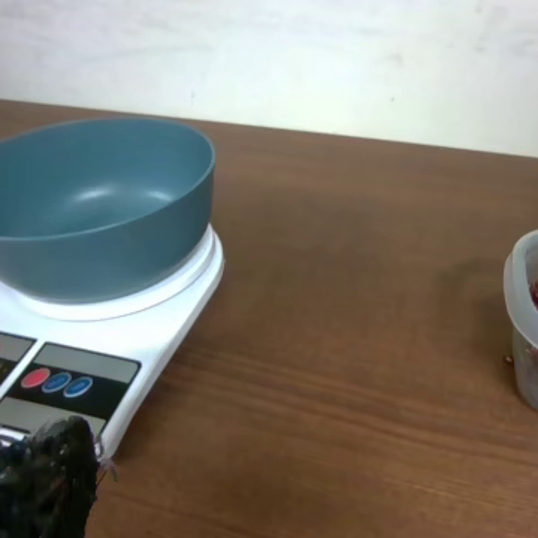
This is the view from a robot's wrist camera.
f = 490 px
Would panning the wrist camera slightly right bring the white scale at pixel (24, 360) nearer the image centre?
no
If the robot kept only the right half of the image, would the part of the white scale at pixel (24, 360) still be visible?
no
